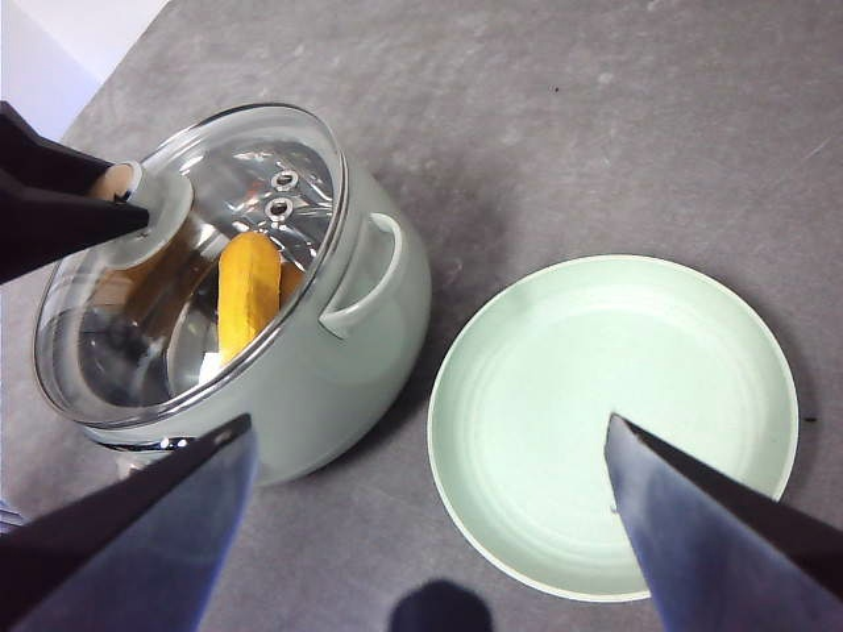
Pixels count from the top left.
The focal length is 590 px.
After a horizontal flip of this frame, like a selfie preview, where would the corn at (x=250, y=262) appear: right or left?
Right
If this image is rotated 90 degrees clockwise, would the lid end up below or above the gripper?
Above
